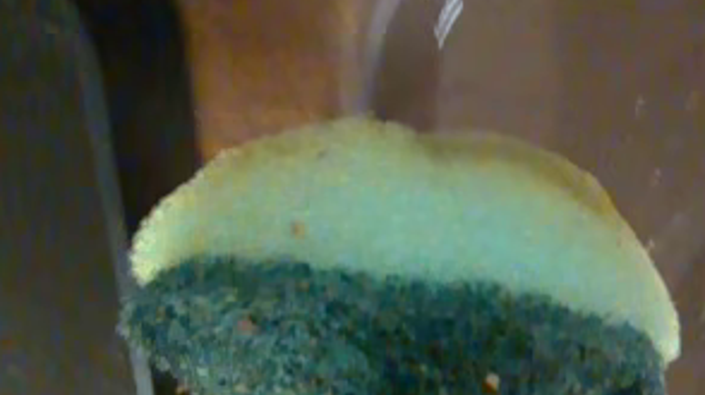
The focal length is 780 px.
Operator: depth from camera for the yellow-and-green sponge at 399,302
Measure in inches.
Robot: 2.9
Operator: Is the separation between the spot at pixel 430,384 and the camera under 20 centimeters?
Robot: yes
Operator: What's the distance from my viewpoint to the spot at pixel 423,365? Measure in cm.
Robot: 7.3
